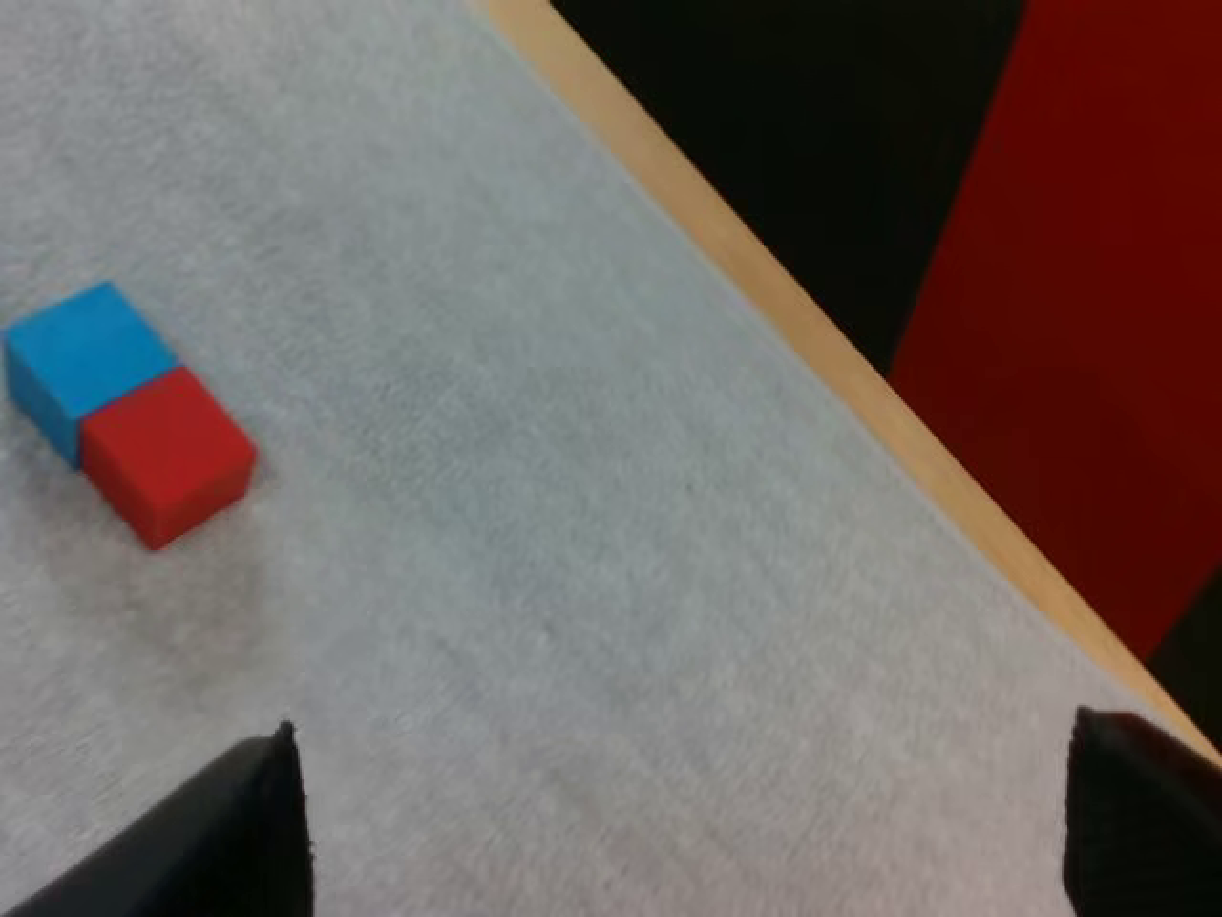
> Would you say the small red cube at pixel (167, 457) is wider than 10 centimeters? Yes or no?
No
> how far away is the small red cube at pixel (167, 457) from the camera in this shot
37.2 centimeters
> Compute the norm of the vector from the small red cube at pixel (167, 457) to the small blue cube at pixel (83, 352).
4.4 centimeters
